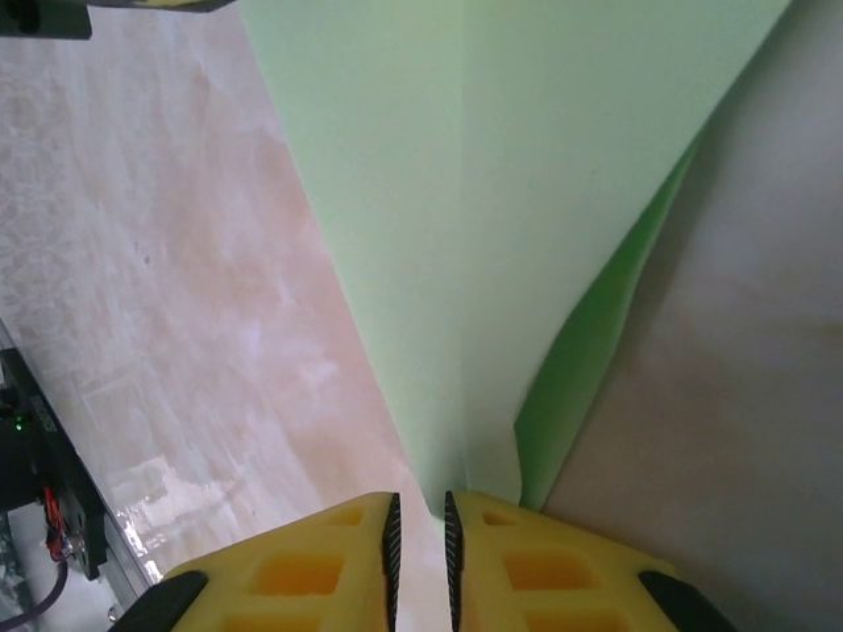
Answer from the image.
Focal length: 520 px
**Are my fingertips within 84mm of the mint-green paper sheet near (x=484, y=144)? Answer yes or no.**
yes

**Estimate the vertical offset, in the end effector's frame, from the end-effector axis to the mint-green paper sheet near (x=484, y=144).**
up 63mm

